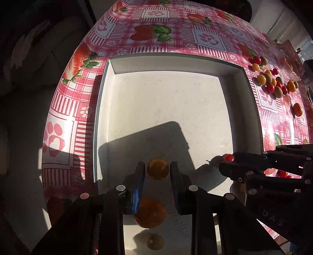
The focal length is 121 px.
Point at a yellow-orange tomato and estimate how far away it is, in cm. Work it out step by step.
Pixel: (157, 169)
Edge pixels: (153, 179), (162, 159)
Size in pixels = √((162 - 153)² + (179 - 159)²) = 22 px
Actual size ≈ 2.3 cm
Distance from the camera = focal length · actual size / size in pixels = 121 · 2.3 / 22 = 12.6 cm
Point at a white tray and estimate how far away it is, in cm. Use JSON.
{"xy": [252, 102], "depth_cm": 13.4}
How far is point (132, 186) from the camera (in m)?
0.081
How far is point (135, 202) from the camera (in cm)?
7.2
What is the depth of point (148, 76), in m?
0.168
